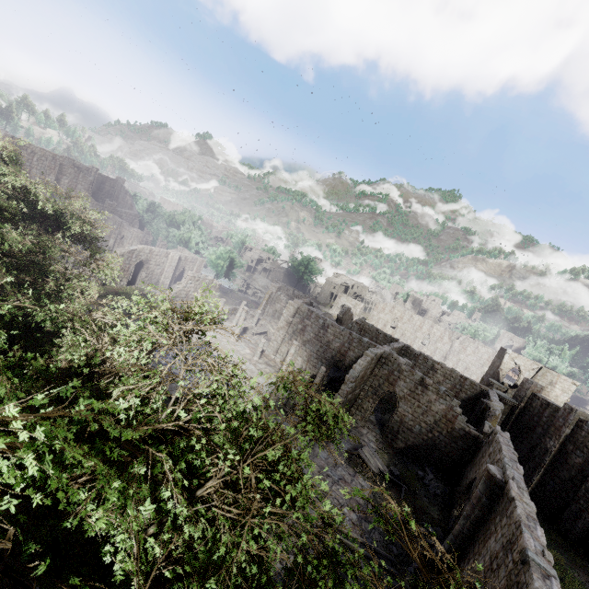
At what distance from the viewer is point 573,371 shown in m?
64.2

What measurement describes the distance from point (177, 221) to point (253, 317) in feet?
115

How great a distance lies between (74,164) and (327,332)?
55.9m

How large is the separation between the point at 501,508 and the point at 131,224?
6287cm

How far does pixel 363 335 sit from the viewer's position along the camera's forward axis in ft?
121

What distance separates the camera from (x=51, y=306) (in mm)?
6926

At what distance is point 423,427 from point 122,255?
37.8m

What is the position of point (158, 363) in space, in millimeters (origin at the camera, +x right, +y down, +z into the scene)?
(-9838, 4969, 21344)

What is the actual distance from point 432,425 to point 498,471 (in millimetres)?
10593

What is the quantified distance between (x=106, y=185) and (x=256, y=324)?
44.4m

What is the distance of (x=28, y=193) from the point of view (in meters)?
13.1

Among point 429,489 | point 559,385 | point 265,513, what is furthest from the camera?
point 559,385

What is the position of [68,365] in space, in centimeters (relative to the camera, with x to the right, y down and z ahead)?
(-429, 135, 559)

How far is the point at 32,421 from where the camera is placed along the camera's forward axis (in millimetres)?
2027

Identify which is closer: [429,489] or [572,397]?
[429,489]

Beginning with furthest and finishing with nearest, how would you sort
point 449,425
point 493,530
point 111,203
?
point 111,203
point 449,425
point 493,530

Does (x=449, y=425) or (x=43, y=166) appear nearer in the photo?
(x=449, y=425)

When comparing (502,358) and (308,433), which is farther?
(502,358)

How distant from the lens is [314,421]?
5.30 metres

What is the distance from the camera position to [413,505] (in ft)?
62.0

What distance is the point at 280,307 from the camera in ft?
144

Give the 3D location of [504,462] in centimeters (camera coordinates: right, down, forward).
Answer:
(997, 796, 1396)

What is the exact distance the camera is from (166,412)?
495 cm
